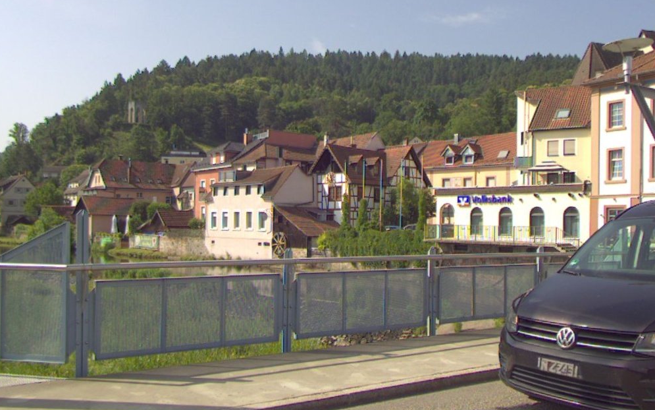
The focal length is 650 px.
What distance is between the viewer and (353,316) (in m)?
7.83

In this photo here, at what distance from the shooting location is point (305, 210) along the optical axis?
2700 inches

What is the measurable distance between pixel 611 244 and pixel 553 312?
124 cm

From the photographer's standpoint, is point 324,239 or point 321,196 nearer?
point 324,239

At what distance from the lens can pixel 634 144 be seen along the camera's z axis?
135 feet

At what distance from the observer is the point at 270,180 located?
229ft

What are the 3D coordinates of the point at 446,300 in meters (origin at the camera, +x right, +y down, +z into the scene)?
(1.59, 1.23, 8.78)

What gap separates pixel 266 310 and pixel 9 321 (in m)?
2.59

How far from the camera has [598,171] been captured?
141 feet

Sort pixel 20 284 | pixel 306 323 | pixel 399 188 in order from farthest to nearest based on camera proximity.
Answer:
pixel 399 188
pixel 306 323
pixel 20 284

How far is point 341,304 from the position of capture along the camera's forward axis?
7731 mm

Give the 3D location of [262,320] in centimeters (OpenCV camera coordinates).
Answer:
(-71, 122, 705)

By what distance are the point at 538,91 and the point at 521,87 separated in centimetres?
174

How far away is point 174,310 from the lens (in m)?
6.41

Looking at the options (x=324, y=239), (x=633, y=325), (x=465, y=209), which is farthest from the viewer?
(x=324, y=239)

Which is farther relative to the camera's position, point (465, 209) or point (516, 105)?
point (516, 105)

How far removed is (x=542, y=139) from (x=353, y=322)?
55354 millimetres

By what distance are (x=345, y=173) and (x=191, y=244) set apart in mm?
22683

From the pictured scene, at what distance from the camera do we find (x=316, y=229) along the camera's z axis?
6395 centimetres

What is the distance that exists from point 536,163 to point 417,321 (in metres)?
53.8

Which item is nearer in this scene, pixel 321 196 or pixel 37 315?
pixel 37 315

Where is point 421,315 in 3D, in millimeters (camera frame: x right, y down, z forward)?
(1216, 1380, 8509)

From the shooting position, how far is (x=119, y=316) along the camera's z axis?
6.08 m
